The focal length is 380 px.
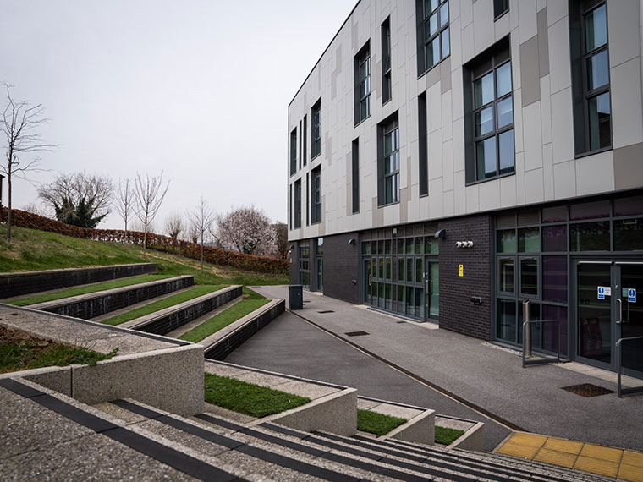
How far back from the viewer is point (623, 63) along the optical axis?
7293 millimetres

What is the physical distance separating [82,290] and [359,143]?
13828 millimetres

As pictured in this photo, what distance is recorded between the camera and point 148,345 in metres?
4.23

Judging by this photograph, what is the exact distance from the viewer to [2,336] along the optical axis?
184 inches

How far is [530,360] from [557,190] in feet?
12.7

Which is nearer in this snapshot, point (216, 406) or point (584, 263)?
point (216, 406)

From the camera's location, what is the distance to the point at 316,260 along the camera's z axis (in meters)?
27.6

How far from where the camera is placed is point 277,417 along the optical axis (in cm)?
389

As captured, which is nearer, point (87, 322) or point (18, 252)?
point (87, 322)

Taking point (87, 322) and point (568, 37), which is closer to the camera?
point (87, 322)

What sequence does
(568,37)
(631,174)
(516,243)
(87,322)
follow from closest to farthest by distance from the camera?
1. (87,322)
2. (631,174)
3. (568,37)
4. (516,243)

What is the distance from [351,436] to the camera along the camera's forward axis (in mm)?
4523

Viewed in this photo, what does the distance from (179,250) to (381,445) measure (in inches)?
1461

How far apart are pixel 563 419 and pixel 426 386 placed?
2.23 meters

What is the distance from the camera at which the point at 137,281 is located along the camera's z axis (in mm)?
15477

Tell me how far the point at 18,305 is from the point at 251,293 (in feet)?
43.2

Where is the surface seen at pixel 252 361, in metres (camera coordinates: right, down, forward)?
(-1.63, 2.84, 8.95)

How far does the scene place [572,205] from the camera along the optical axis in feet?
28.3

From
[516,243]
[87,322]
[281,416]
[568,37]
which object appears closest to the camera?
[281,416]

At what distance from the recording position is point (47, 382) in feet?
10.2

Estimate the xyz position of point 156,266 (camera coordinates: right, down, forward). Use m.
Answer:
(-11.30, 1.77, 26.06)

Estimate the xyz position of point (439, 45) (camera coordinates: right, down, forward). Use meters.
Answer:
(4.10, -6.80, 13.18)

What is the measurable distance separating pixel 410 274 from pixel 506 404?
920 centimetres
